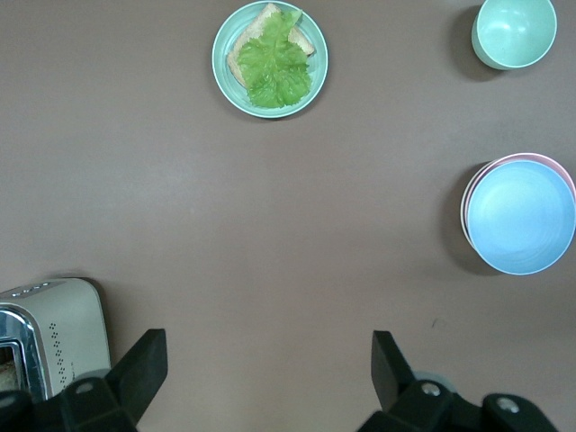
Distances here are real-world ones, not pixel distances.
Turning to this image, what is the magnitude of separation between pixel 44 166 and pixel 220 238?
33.4cm

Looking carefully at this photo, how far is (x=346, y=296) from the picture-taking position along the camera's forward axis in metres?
0.643

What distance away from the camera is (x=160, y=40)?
1.978ft

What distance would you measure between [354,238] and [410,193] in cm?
13.2

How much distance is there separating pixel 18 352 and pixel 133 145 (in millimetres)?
354

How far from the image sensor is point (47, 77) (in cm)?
60.1

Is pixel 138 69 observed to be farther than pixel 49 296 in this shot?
Yes

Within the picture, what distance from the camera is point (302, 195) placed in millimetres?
628

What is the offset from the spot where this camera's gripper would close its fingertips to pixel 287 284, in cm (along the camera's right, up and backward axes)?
(0.4, -5.6, -47.4)

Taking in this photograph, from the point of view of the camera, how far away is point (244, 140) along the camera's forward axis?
619mm

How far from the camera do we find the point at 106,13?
0.597m

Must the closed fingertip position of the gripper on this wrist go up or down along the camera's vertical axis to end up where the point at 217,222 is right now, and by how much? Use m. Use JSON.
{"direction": "up", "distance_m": 0.057}

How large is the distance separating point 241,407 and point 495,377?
488 millimetres

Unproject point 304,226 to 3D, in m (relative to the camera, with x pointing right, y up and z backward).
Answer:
(0.025, -0.012, -0.632)

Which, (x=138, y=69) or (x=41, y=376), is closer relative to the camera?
(x=41, y=376)

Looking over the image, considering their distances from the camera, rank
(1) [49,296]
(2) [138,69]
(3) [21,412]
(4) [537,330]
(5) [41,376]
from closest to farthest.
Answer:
(3) [21,412] → (5) [41,376] → (1) [49,296] → (2) [138,69] → (4) [537,330]

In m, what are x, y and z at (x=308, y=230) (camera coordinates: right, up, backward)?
(0.031, -0.020, -0.633)

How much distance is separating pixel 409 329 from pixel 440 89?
17.48 inches

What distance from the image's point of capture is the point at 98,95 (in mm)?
606

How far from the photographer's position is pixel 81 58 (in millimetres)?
601

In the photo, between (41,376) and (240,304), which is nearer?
(41,376)

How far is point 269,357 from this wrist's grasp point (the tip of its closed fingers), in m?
0.521

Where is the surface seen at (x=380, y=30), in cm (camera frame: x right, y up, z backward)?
(15.8, 33.6, -61.3)

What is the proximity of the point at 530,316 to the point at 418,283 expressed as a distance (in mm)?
228

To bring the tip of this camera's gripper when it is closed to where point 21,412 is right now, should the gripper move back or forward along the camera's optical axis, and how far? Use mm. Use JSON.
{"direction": "back", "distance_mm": 69}

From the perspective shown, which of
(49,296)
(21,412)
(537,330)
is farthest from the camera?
(537,330)

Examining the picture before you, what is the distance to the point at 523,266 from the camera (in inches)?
24.57
